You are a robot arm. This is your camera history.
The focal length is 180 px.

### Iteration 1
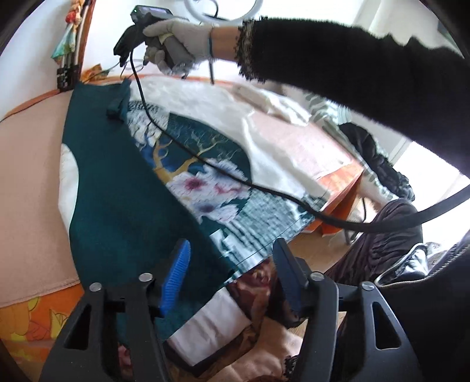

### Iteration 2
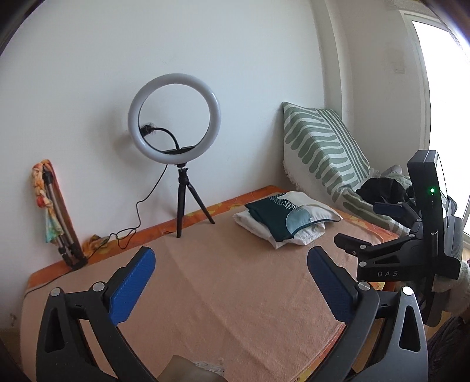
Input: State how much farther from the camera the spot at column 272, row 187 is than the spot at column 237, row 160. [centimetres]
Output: 14.1 centimetres.
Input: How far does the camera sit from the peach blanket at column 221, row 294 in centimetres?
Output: 31.0 centimetres.
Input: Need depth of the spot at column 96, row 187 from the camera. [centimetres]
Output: 40.4 centimetres.
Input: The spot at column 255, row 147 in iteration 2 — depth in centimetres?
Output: 70.8 centimetres.
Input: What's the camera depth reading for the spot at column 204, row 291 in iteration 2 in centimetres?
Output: 31.6 centimetres.
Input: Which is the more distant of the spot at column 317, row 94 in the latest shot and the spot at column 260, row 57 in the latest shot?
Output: The spot at column 317, row 94 in the latest shot.
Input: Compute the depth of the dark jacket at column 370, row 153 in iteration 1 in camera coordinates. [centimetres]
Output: 60.8 centimetres.
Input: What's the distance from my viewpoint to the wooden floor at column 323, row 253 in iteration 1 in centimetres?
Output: 65.4 centimetres.
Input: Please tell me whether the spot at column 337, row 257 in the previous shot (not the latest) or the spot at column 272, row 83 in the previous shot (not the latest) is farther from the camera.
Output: The spot at column 272, row 83 in the previous shot (not the latest).
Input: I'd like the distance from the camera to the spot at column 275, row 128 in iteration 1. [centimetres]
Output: 40.0 centimetres.
